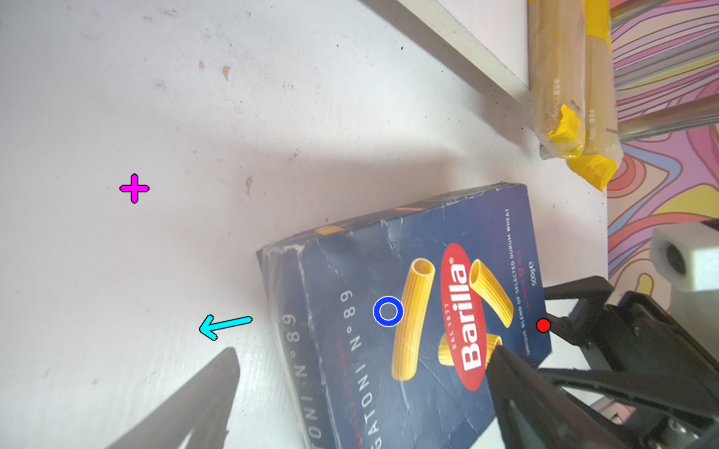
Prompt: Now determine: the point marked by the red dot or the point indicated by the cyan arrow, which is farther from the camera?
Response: The point marked by the red dot.

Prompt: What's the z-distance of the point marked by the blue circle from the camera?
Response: 12.4 cm.

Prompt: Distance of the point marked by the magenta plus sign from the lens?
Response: 12.5 cm.

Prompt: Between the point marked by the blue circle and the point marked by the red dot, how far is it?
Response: 16.8 cm.

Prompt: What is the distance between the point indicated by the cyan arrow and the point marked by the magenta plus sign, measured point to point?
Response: 7.7 cm.

